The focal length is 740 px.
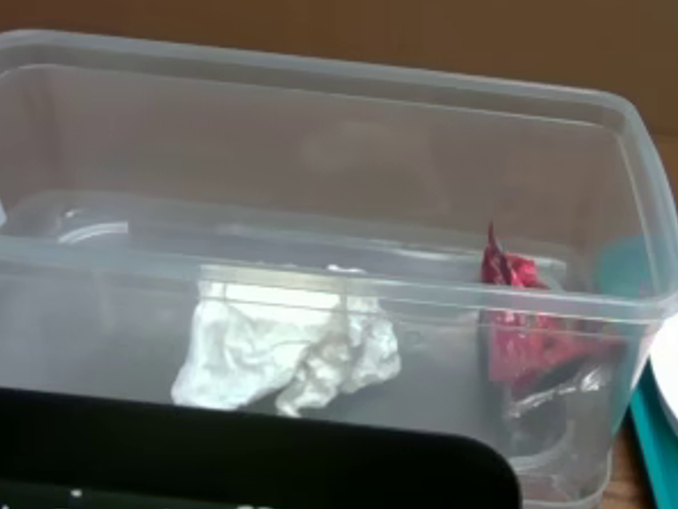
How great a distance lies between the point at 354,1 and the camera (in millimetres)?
589

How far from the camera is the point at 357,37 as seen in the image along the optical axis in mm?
604

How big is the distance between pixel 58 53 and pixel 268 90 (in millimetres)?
102

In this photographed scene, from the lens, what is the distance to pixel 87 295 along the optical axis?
0.869ft

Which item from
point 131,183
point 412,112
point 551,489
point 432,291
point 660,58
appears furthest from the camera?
point 660,58

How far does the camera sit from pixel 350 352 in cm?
26.2

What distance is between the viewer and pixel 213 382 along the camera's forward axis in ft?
0.987

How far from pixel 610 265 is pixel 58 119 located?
294mm

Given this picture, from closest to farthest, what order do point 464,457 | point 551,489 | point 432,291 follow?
point 432,291, point 464,457, point 551,489

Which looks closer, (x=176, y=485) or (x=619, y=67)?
(x=176, y=485)

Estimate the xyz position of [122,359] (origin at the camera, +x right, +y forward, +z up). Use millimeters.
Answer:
(-74, 278, -38)

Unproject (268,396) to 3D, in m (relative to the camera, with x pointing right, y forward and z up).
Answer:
(-0.027, 0.299, -0.056)

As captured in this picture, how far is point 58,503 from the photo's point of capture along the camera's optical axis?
0.291m

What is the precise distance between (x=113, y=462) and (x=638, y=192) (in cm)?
22.8

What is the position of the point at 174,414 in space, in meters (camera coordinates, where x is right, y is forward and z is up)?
(-0.056, 0.271, -0.056)

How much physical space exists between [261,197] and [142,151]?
65 millimetres

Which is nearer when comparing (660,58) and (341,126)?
(341,126)

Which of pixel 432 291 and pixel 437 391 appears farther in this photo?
pixel 437 391

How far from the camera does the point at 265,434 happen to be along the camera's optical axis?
0.267 meters

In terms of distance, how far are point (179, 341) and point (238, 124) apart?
17.1cm

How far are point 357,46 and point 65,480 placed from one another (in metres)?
0.414

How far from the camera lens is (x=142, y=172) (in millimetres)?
439

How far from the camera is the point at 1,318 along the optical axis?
28.2cm
